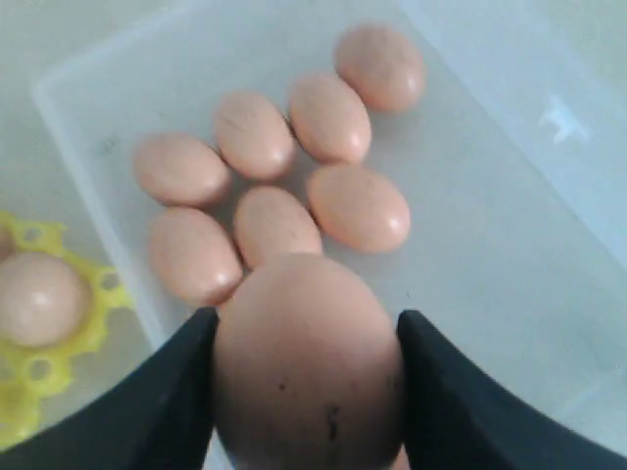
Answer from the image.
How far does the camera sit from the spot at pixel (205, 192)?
The camera sees the spot at pixel (205, 192) at a depth of 25.5 cm.
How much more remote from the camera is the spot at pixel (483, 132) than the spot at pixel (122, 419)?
The depth offset of the spot at pixel (483, 132) relative to the spot at pixel (122, 419) is 21.9 cm.
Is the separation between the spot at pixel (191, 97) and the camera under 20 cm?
no
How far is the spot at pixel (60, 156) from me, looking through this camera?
The spot at pixel (60, 156) appears at a camera distance of 30.6 cm.
